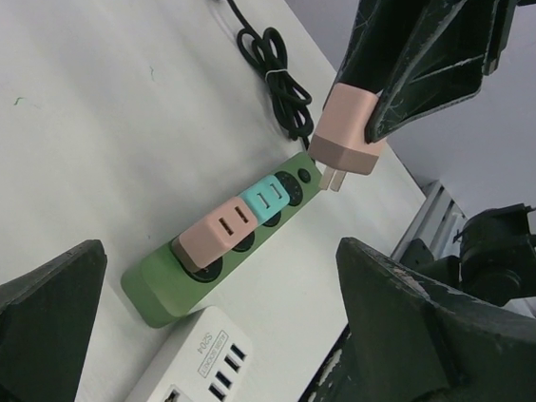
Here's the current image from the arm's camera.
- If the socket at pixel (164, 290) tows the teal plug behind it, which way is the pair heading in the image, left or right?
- Left
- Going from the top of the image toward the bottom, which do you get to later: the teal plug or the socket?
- The socket
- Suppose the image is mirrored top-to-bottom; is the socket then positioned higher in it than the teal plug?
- Yes
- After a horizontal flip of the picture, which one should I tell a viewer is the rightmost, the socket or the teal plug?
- The socket
